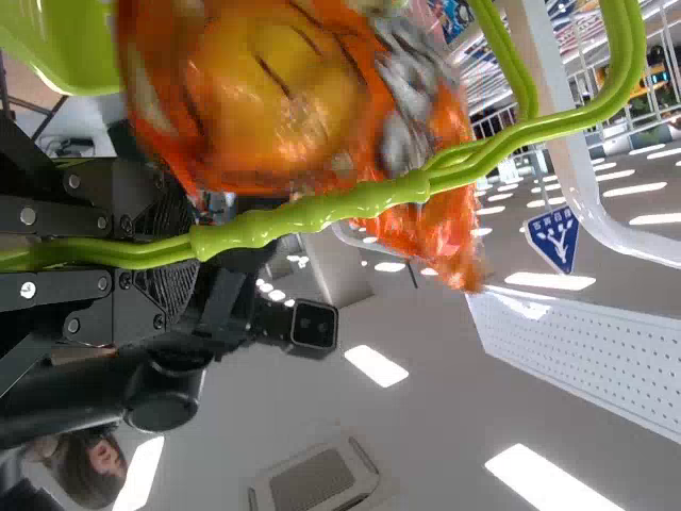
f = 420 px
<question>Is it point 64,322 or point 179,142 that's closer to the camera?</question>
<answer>Point 64,322, it seems.</answer>
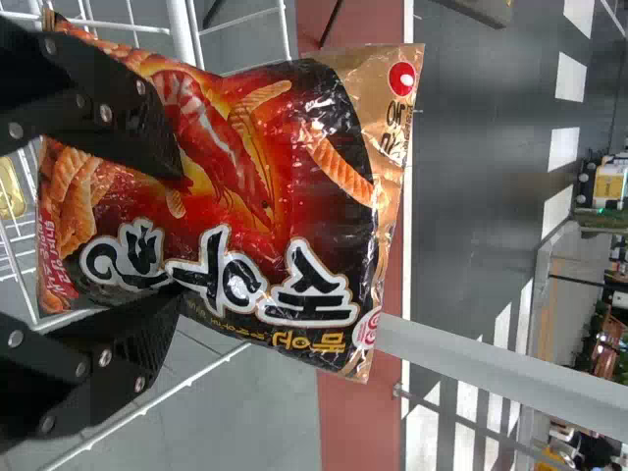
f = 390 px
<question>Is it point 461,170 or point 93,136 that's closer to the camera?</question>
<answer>Point 93,136, it seems.</answer>
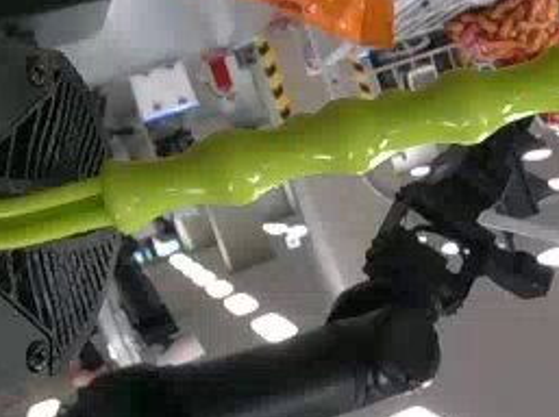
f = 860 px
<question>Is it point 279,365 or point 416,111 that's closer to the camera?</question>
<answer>Point 416,111, it seems.</answer>
